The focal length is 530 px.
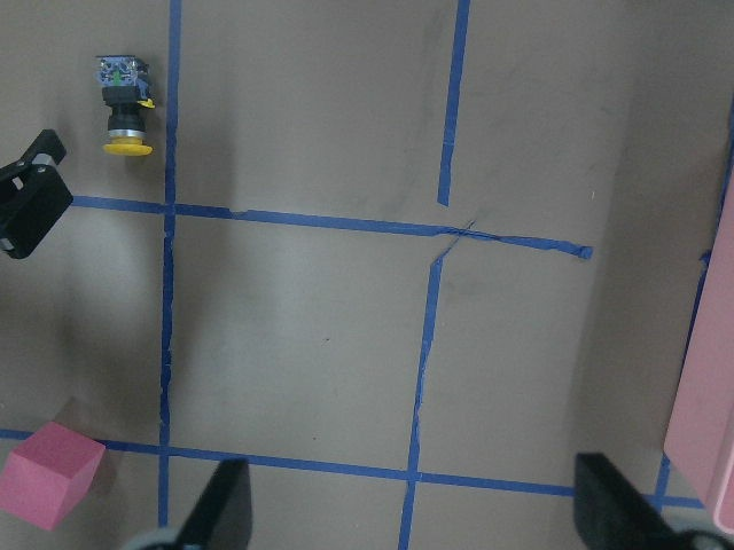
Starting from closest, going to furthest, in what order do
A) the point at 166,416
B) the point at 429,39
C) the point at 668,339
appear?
the point at 429,39
the point at 668,339
the point at 166,416

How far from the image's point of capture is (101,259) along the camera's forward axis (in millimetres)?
489

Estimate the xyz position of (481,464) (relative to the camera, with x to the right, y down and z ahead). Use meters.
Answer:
(0.107, 0.178, 0.503)

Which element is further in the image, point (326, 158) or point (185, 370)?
point (185, 370)

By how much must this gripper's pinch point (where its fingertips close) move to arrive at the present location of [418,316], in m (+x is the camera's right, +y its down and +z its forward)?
(0.033, -0.021, 0.324)

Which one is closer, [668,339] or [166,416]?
[668,339]

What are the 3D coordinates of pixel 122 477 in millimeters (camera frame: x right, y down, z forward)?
(-242, 197, 521)

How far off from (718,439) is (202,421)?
0.44m

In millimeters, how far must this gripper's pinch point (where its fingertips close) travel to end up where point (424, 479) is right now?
375

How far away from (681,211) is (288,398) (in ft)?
1.28

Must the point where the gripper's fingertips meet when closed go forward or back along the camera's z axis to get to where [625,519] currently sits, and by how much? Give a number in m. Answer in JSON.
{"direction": "back", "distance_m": 0.045}

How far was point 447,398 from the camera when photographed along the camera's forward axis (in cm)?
49.5

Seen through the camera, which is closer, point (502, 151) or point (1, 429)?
point (502, 151)

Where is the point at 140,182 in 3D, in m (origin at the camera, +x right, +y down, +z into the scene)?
(-0.204, -0.085, 0.477)

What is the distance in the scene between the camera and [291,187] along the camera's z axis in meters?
0.47

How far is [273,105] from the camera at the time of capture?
46.2 cm

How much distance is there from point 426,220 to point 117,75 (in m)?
0.28

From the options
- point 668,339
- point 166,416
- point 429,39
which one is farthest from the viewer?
point 166,416

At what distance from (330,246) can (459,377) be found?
6.64 inches

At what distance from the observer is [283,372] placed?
0.50 meters

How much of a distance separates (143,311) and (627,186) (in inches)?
17.63

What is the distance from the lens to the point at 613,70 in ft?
1.46

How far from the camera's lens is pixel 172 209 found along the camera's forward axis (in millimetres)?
479

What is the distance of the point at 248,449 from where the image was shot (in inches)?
20.11

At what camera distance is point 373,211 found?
47.2 centimetres

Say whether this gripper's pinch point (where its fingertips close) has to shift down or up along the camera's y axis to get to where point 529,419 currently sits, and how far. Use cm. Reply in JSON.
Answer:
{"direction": "down", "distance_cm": 7.5}

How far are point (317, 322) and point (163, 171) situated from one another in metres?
0.19
